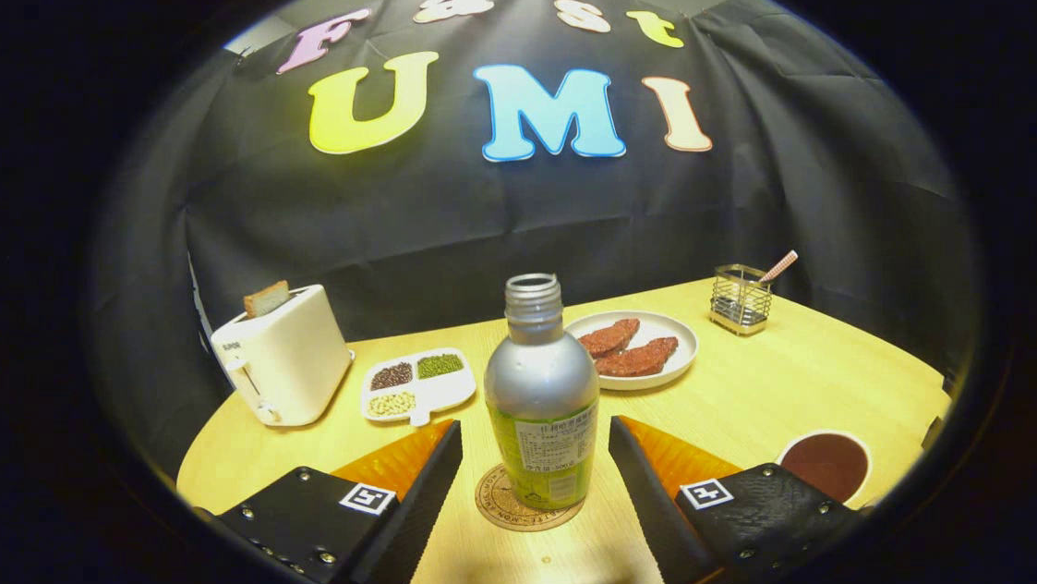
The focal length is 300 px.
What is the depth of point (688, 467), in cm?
8.5
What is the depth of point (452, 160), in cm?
52.6
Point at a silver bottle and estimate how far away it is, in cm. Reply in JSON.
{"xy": [542, 395], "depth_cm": 12.8}
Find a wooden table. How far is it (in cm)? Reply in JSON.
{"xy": [766, 395], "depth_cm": 25.9}
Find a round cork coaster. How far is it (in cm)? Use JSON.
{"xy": [523, 514], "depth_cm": 17.6}
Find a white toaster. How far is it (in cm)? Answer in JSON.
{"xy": [284, 356], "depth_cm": 24.8}
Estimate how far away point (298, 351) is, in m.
0.280
